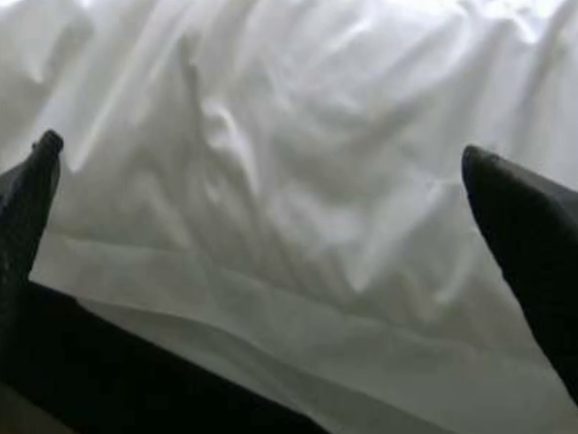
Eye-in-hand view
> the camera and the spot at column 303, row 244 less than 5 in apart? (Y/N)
N
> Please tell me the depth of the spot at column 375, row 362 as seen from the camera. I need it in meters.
0.262 m
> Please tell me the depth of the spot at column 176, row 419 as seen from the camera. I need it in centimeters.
39.3 cm
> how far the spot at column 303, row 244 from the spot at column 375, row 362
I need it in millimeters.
60 mm
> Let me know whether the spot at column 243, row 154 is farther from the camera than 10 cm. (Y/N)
Y
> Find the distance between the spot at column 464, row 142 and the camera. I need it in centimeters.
23.6 cm
